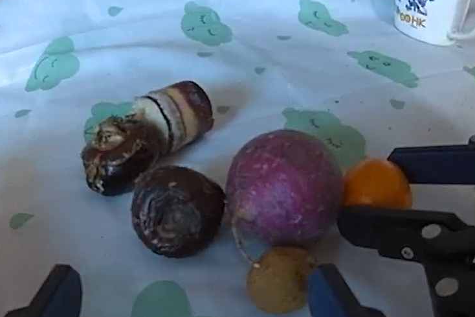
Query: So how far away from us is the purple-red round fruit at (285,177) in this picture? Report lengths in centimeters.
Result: about 14.7 cm
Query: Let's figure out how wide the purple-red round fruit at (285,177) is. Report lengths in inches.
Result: about 1.9 in
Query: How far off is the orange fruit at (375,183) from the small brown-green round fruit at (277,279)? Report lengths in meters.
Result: about 0.061 m
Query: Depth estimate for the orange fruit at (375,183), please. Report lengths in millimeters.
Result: about 156 mm
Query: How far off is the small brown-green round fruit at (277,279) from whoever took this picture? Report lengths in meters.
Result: about 0.136 m
